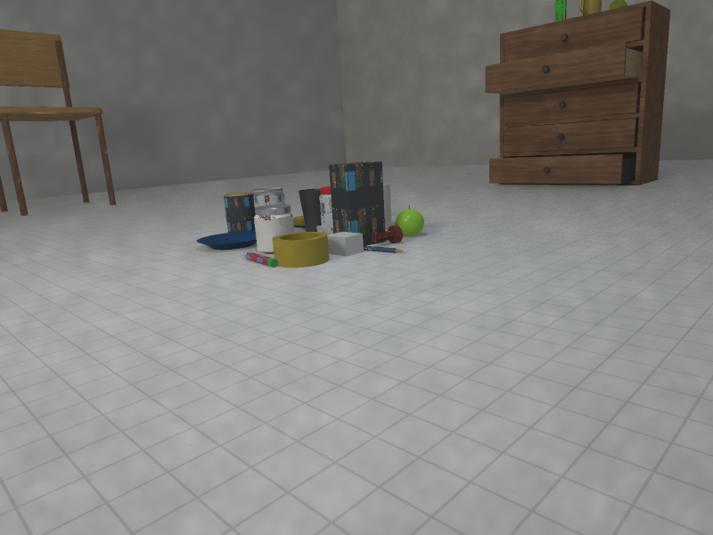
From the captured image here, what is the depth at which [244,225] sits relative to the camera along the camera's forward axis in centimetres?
126.1

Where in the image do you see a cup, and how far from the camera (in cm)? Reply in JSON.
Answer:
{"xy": [311, 208], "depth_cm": 125.5}

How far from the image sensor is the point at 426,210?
157.0 cm

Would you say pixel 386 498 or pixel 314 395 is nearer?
pixel 386 498

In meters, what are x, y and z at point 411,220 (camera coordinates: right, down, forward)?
(0.120, -0.103, 1.114)

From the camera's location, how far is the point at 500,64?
2039 millimetres

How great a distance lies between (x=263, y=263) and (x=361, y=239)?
0.198 metres

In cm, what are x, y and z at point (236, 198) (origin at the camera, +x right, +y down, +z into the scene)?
(-29.4, -16.9, 124.3)

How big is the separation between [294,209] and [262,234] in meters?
0.818

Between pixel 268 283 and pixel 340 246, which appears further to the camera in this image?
pixel 340 246

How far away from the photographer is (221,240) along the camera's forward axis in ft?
3.955

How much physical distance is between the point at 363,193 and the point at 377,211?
0.055 meters

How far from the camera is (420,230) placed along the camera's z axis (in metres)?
1.131

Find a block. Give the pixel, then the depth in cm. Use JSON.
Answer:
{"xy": [345, 243], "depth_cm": 97.2}

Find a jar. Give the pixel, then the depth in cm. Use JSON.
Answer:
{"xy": [272, 225], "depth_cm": 102.6}

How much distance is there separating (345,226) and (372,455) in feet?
2.444

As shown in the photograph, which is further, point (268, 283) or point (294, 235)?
point (294, 235)

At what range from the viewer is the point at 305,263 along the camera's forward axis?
2.978ft

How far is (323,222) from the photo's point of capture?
1.155m

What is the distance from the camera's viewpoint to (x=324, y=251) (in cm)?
93.0
